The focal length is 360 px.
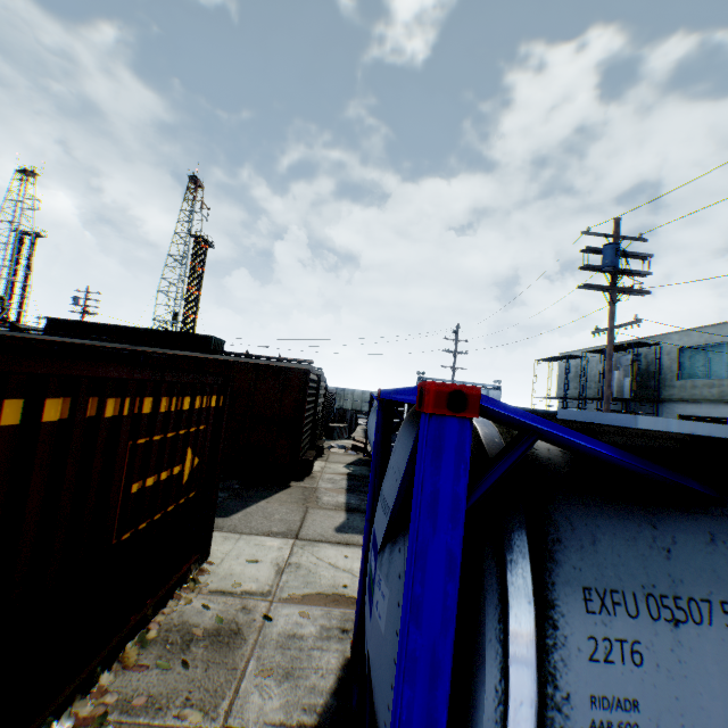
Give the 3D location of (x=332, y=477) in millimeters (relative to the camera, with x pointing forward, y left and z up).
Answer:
(12445, 1070, -3870)

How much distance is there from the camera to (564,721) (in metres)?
1.46

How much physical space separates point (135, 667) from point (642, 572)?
453 cm

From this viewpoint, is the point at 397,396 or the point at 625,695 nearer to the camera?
the point at 625,695

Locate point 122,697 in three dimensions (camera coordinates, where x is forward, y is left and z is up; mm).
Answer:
(3266, 2169, -2995)

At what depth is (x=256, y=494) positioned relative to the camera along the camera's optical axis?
9.61 m

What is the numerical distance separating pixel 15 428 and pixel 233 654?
10.8ft

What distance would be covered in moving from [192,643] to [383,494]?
3.08 metres

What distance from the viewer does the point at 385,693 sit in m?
2.08

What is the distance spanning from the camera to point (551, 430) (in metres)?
1.62

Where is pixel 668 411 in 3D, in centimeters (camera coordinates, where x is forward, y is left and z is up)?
(2673, -2235, -347)

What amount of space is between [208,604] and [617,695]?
4.81m

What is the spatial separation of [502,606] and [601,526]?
626mm

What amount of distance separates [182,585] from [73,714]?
6.78 feet

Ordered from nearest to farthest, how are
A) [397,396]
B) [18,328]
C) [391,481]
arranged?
[397,396]
[391,481]
[18,328]

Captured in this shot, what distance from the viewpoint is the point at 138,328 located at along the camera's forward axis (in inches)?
1065

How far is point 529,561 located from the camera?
164 centimetres

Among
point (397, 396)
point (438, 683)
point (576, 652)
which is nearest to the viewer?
point (438, 683)

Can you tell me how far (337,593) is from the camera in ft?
17.5

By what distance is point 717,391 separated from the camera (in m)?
23.1

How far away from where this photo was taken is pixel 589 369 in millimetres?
36000

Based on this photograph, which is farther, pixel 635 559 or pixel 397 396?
pixel 397 396

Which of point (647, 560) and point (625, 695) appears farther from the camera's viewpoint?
point (647, 560)
